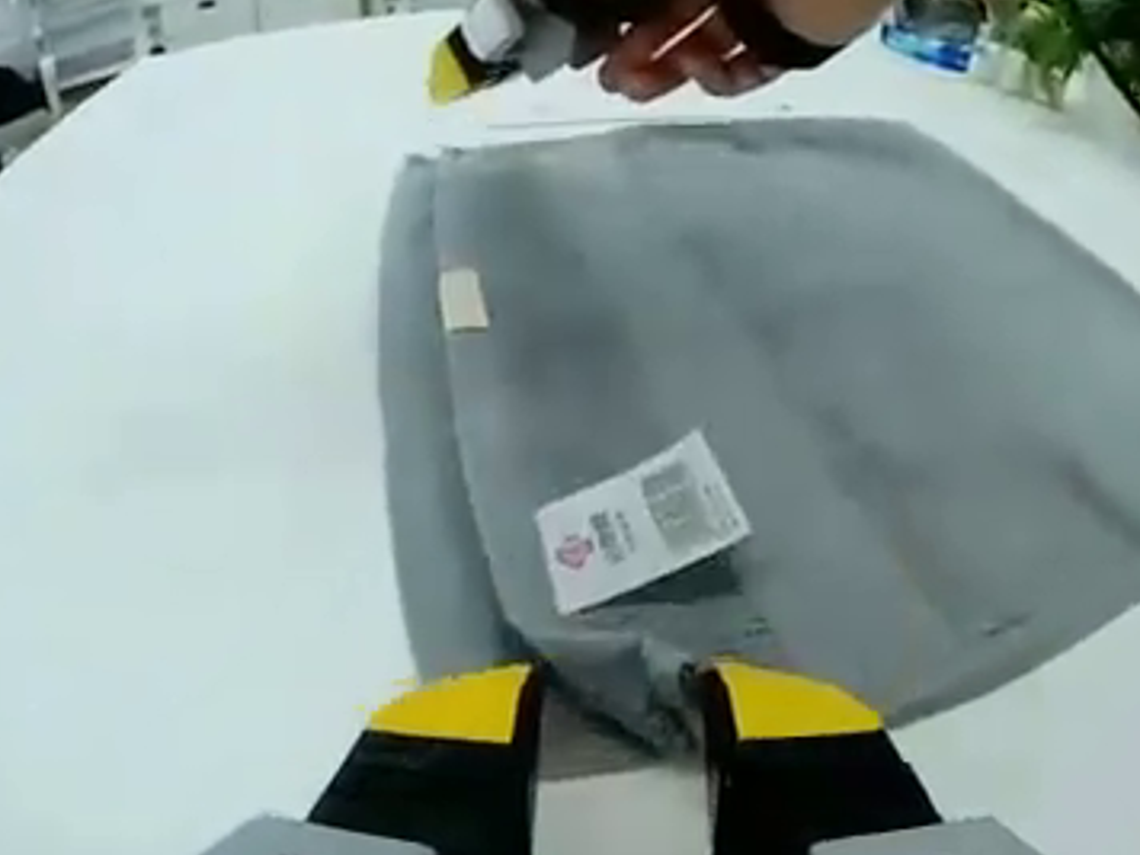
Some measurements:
Looking at the image, the white label is positioned relative to the grey towel at column 869, row 385 in this vertical direction: down.
Carrying the white label to the grey towel at column 869, row 385 means a horizontal move to the right in the frame.
